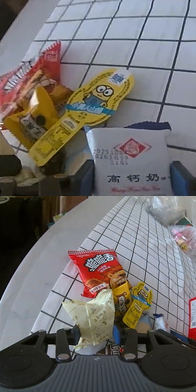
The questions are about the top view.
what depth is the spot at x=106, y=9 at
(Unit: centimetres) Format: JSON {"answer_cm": 32.6}
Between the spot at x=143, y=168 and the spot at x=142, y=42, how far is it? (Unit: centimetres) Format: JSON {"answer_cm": 17.2}
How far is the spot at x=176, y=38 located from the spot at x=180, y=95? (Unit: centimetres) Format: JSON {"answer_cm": 7.2}
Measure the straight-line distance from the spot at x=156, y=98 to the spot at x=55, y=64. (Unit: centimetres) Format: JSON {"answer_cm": 12.2}
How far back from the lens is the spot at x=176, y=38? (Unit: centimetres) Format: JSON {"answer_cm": 24.7}
